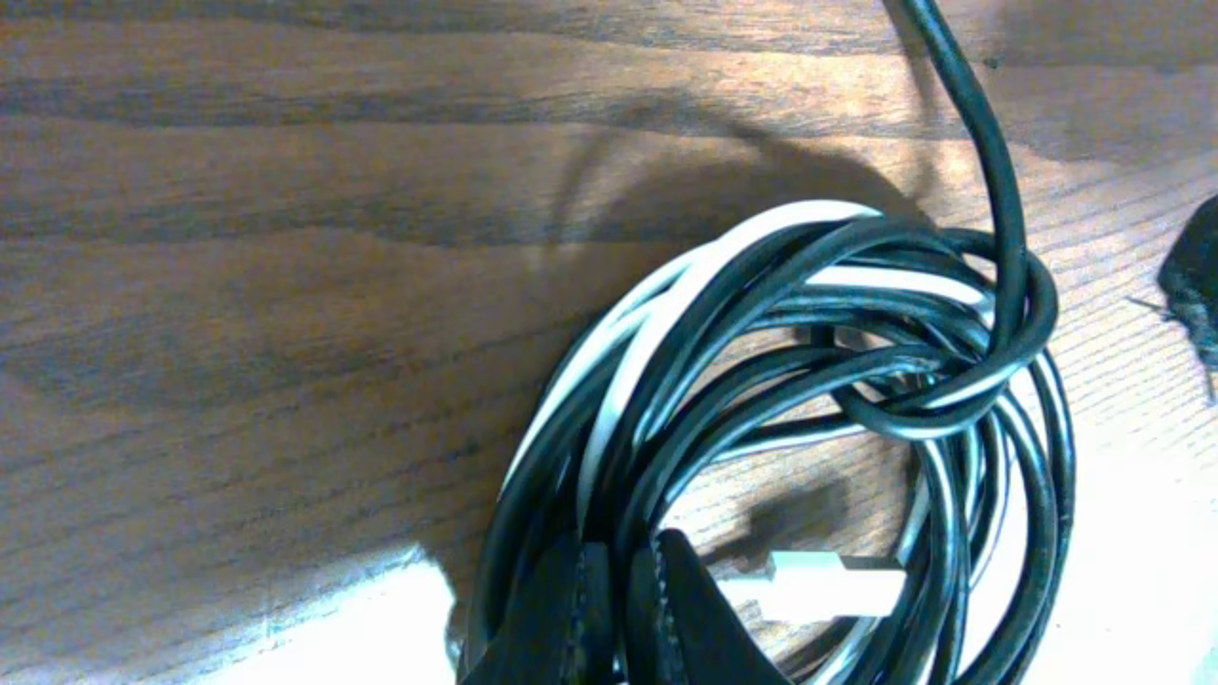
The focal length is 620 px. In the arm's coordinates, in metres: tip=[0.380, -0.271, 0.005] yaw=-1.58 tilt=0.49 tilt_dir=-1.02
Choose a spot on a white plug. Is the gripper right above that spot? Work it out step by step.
White plug: pixel (821, 569)
Where the gripper would land: (607, 562)
Gap right in the image ≈ 0.047 m
Gap up in the image ≈ -0.016 m
Image right, in the arm's axes = (cos(yaw), sin(yaw)) = (cos(-1.58), sin(-1.58)) = (-0.009, -1.000)
Image up, in the arm's axes = (-sin(yaw), cos(yaw)) = (1.000, -0.009)
Move = gap right × image right + gap up × image up = 0.047 × (-0.009, -1.000) + (-0.016) × (1.000, -0.009) = (-0.016, -0.047) m
Target = tip + move = (0.380, -0.271) + (-0.016, -0.047) = (0.364, -0.318) m
Length of the move = √((-0.016)² + (-0.047)²) = 0.050 m
Lined up (within 0.02 m)? 0.050 ≥ 0.02, so no
